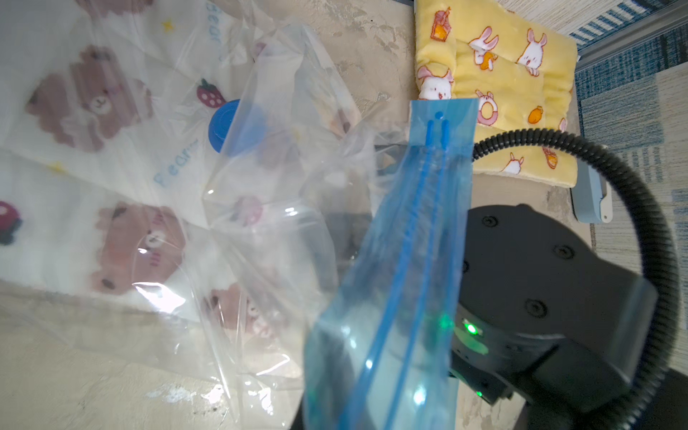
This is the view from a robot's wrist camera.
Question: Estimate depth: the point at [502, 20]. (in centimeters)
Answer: 41.4

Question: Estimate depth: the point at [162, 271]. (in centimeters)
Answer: 22.6

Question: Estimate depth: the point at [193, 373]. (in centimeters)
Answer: 23.9

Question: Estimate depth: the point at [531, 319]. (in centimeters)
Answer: 7.8

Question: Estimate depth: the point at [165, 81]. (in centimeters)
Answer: 23.4

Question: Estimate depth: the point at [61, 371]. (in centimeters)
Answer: 20.4

